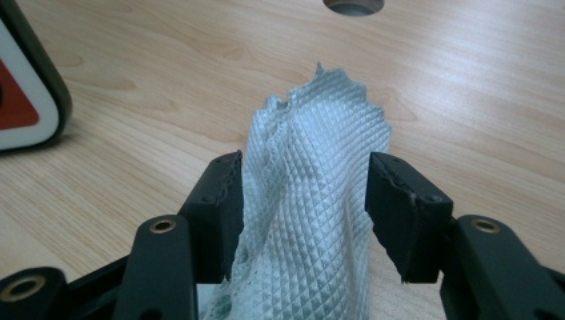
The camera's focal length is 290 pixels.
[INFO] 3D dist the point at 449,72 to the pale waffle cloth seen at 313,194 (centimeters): 15
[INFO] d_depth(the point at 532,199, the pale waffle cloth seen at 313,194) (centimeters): 4
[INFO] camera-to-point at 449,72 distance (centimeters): 18
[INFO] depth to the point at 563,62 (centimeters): 19
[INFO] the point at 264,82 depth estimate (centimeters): 18
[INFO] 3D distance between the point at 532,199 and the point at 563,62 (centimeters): 12
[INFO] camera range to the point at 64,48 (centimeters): 21
